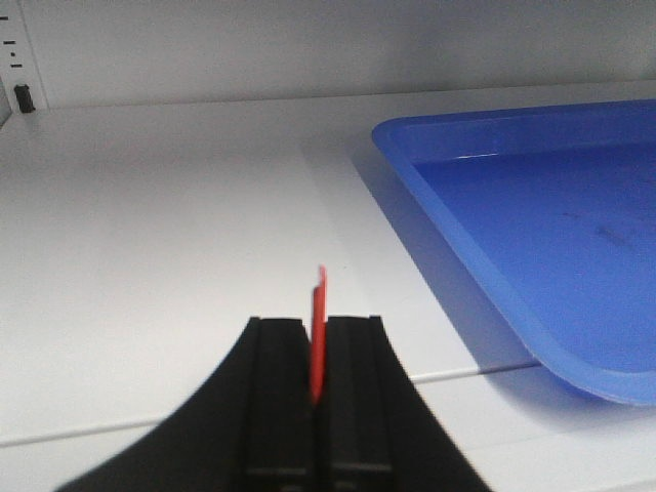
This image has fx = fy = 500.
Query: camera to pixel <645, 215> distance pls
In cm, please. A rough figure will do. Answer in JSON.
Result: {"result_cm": 34}
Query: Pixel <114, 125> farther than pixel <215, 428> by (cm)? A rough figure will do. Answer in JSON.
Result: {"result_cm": 37}
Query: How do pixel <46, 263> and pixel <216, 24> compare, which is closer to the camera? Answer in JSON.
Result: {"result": "pixel <46, 263>"}
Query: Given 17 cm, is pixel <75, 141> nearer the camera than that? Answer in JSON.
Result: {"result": false}
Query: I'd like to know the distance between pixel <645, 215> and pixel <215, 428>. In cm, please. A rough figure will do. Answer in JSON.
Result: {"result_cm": 35}
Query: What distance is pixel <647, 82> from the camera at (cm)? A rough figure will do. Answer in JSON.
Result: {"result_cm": 57}
